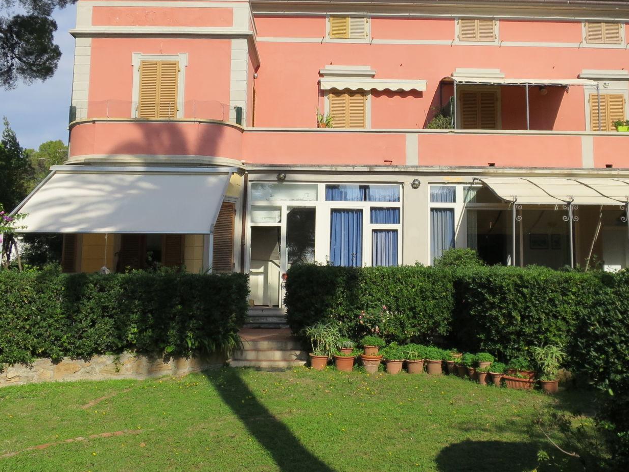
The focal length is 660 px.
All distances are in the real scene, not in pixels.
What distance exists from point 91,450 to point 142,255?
9.04 metres

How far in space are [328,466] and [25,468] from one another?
2.91 metres

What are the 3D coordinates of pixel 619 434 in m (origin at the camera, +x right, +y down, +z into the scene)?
(2.14, 1.39, 4.60)

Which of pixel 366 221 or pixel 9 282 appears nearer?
pixel 9 282

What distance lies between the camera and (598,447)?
526cm

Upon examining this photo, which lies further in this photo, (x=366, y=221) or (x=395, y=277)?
(x=366, y=221)

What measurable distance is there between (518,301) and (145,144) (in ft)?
30.2

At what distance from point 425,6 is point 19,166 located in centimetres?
1906

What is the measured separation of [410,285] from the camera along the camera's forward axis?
1130 cm

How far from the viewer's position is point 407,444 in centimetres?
711

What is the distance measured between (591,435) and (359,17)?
14.0 meters

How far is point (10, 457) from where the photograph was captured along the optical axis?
23.2ft

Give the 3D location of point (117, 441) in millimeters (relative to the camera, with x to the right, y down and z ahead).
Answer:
(-2127, 2210, 7507)

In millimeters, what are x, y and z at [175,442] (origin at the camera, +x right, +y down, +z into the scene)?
(-1483, 2197, 7380)

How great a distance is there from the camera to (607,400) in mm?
4730

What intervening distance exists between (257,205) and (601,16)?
436 inches

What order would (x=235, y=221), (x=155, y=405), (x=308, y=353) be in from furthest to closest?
(x=235, y=221)
(x=308, y=353)
(x=155, y=405)

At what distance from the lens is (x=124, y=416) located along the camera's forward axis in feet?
28.0

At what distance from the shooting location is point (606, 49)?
17645 millimetres

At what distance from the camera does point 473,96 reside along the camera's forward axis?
17821 millimetres

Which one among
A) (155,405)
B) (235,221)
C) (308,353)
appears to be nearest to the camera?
(155,405)

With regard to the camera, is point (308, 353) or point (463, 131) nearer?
point (308, 353)

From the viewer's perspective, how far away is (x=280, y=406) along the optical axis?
870 centimetres
